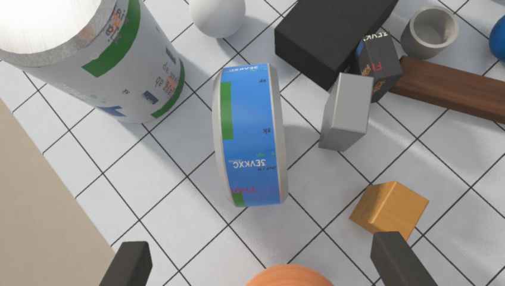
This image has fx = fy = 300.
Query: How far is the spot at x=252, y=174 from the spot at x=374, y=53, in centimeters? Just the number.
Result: 11
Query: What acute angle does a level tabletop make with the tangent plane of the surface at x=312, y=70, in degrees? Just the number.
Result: 90
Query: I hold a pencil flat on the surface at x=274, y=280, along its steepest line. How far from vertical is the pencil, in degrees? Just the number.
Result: 27
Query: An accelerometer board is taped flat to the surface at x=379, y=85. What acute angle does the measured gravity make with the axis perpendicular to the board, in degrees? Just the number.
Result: 90
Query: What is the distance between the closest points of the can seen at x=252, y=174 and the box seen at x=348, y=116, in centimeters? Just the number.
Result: 3
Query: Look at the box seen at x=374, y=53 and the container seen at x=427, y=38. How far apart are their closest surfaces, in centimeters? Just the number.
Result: 3
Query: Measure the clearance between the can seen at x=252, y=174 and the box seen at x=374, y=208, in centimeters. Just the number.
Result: 5
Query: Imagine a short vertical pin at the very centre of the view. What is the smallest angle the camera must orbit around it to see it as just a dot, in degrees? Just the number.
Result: 12
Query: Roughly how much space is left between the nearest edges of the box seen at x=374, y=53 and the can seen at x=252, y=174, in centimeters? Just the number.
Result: 6
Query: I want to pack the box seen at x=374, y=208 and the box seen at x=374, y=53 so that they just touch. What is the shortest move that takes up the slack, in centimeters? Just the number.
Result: 6
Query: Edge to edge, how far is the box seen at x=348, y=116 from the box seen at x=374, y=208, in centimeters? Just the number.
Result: 3
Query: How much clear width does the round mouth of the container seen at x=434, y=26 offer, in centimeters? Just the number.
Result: 3
